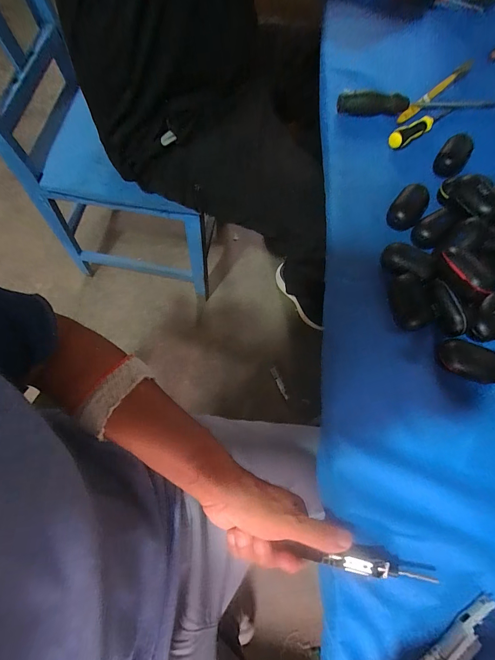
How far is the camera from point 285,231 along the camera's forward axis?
0.62 metres

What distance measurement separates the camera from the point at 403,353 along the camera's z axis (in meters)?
0.38

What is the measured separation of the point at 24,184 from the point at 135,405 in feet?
2.38

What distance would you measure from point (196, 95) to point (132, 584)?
0.68 m

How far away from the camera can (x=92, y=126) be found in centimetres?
63.9

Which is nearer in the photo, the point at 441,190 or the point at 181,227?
the point at 441,190

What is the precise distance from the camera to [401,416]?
34.9 cm

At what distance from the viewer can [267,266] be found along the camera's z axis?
1.13m

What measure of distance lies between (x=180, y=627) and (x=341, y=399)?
0.29 m

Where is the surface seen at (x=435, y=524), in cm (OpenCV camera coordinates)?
(17.7, 18.3, 31.1)

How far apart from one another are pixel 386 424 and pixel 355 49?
691mm

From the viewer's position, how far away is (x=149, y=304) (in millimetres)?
1100

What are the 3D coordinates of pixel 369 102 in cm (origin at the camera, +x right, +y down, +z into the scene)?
(18.8, -35.1, 50.9)

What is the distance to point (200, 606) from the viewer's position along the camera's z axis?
0.36 metres

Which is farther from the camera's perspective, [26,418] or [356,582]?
[356,582]

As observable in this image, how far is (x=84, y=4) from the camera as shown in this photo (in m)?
0.45

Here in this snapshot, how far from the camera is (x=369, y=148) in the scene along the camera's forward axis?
1.594ft

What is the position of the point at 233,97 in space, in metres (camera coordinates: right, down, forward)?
(-0.028, -0.448, 0.637)

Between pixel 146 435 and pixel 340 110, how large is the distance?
20.75 inches

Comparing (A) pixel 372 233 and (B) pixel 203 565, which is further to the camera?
(A) pixel 372 233

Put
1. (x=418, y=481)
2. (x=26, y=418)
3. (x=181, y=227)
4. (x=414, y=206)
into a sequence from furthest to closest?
(x=181, y=227), (x=414, y=206), (x=418, y=481), (x=26, y=418)

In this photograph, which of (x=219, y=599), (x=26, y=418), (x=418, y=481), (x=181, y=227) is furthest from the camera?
(x=181, y=227)

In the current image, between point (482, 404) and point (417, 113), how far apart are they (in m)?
0.44
